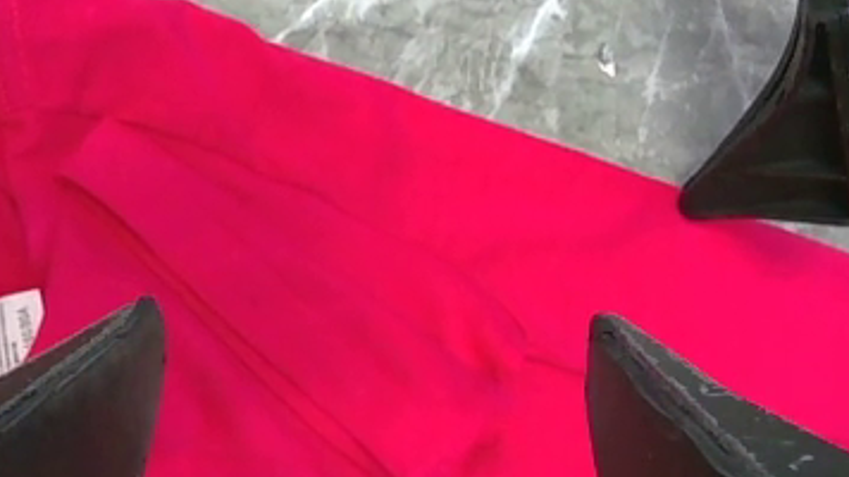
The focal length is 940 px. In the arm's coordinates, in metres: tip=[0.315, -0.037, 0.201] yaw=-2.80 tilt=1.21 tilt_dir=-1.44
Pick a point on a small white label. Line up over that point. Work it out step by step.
Small white label: at (8, 332)
Going straight down, the gripper lands at: (122, 406)
Error right in the picture: about -0.039 m
Error up in the picture: about 0.019 m
Picture right, in the arm's axes = (cos(yaw), sin(yaw)) = (cos(-2.80), sin(-2.80)) = (-0.942, -0.335)
Picture up, in the arm's axes = (-sin(yaw), cos(yaw)) = (0.335, -0.942)
Move = error right * picture right + error up * picture up = -0.039 * (-0.942, -0.335) + 0.019 * (0.335, -0.942) = (0.043, -0.005) m
Target = tip + move = (0.315, -0.037) + (0.043, -0.005) = (0.358, -0.042) m
Length of the move = sqrt(0.043^2 + (-0.005)^2) = 0.043 m
Already lined up (within 0.02 m)? 0.043 >= 0.02, so no
